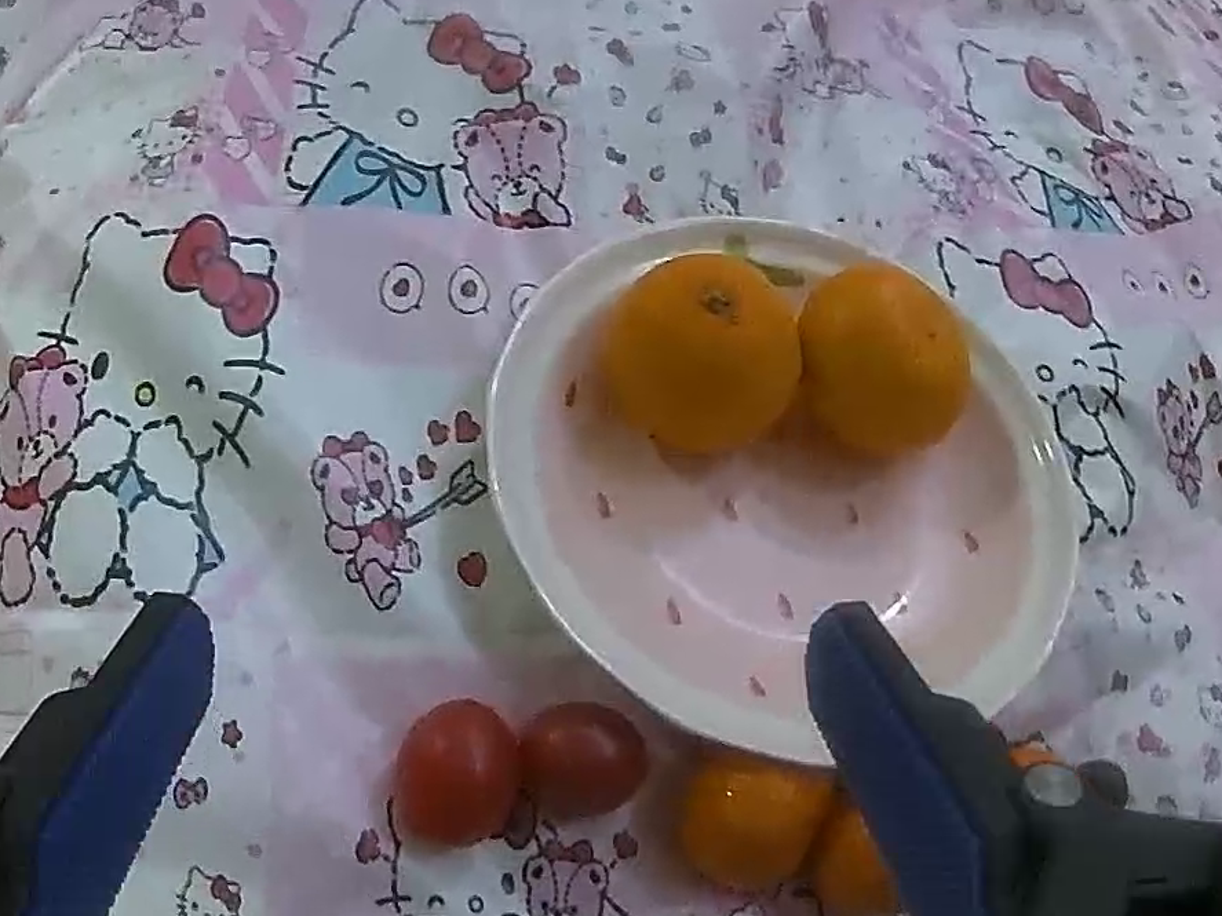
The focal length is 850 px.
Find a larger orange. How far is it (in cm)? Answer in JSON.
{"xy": [696, 346], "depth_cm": 23.9}
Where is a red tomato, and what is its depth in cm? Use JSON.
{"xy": [451, 762], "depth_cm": 19.1}
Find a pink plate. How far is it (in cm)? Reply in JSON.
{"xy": [689, 576], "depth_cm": 24.6}
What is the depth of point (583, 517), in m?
0.251
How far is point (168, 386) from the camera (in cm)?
24.8
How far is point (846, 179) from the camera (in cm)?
33.8
